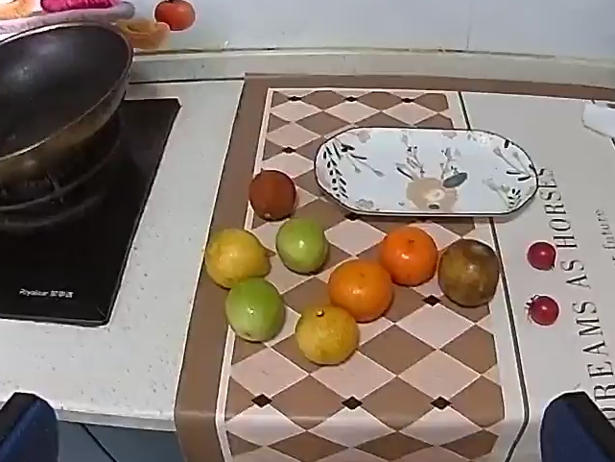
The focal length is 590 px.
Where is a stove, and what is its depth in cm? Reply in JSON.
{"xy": [13, 254], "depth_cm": 67.4}
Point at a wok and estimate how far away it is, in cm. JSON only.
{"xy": [24, 102], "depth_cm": 77.2}
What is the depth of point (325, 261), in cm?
65.7
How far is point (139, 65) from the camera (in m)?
0.91
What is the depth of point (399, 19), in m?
0.85
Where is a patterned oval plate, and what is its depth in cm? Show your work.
Position in the image: (397, 172)
Edges: (315, 170), (535, 174)
Span in the image = sqrt((535 - 315)**2 + (174 - 170)**2) = 220 px
Actual span ~ 28.3 cm
Distance = focal length * actual span / span in the image = 590 * 28.3 / 220 = 75.9 cm
